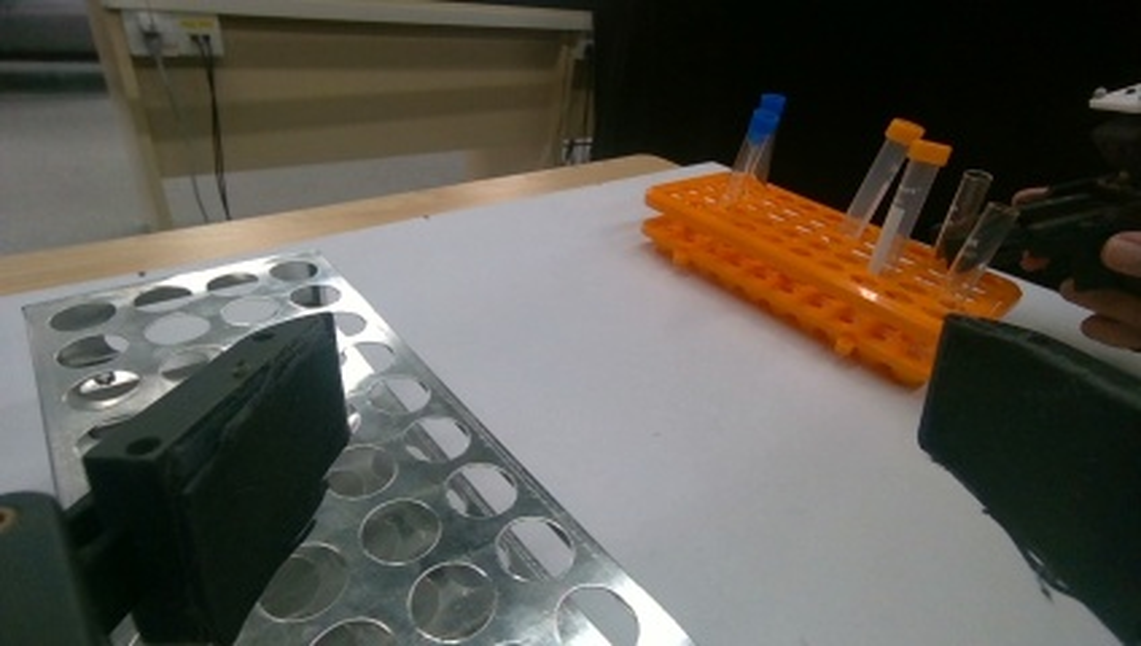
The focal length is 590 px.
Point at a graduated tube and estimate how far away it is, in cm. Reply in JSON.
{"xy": [929, 154], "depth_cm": 33.8}
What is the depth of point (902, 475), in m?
0.291
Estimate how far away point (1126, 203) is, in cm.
33.5
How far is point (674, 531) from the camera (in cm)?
24.5
